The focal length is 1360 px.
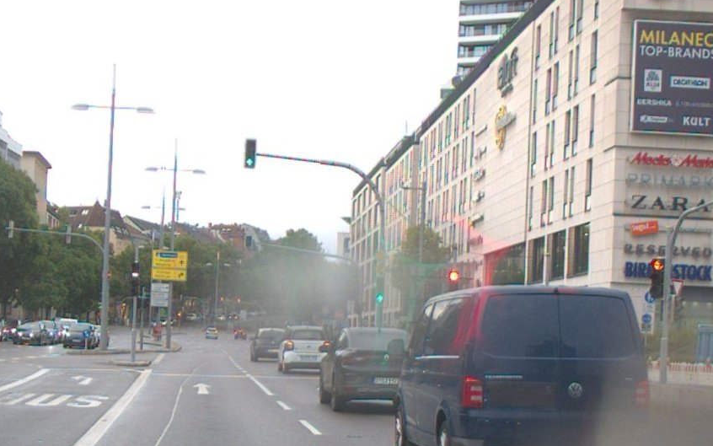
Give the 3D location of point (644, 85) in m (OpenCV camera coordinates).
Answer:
(14.07, -6.38, 69.40)

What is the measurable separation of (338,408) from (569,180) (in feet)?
178

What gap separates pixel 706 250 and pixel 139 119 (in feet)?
97.1

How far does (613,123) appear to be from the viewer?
6998 centimetres

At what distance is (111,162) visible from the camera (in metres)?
71.6

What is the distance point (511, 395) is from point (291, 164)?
3678 cm

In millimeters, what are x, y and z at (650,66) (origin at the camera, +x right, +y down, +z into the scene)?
(14371, -7283, 69494)

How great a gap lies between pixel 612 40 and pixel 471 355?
60.6 meters

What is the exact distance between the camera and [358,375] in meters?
25.2

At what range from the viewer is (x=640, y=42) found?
228ft

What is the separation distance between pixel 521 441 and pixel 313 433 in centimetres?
845

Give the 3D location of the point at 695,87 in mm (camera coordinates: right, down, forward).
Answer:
(16629, -6291, 69687)

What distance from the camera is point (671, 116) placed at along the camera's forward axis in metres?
69.5

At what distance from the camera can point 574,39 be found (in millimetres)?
79070

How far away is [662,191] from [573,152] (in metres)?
9.46

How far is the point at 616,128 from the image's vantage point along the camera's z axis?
228ft

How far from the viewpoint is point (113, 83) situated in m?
71.9

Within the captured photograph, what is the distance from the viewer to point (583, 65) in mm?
76782
